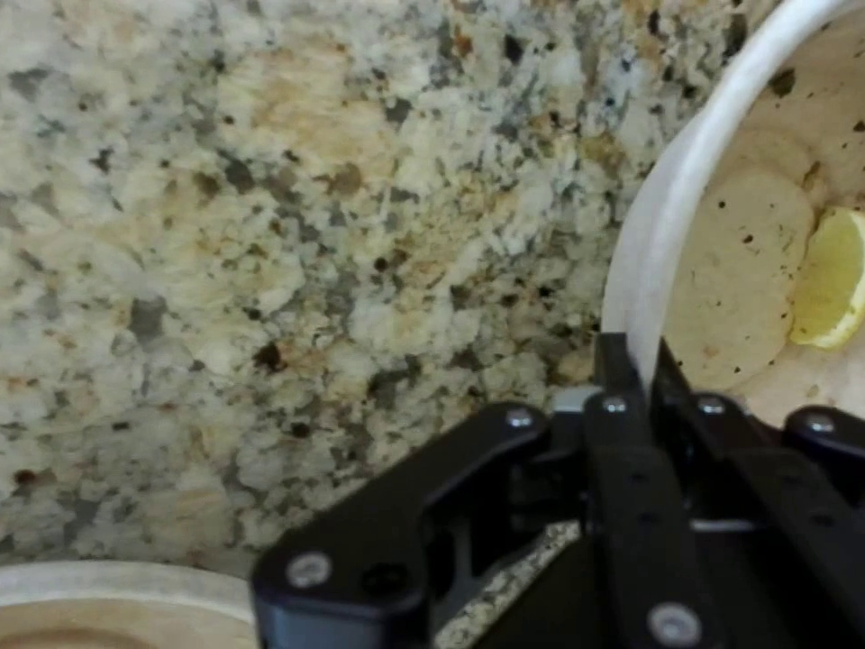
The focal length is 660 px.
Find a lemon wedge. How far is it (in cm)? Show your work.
Pixel: (837, 280)
Opposite edges: (817, 347), (858, 211)
Size in pixels = √((858 − 817)² + (347 − 211)²) = 142 px
Actual size ≈ 5.2 cm
Distance from the camera = focal length × actual size ÷ size in pixels = 660 × 5.2 ÷ 142 = 24.2 cm
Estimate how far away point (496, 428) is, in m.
0.12
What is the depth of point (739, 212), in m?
0.23
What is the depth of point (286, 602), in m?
0.08
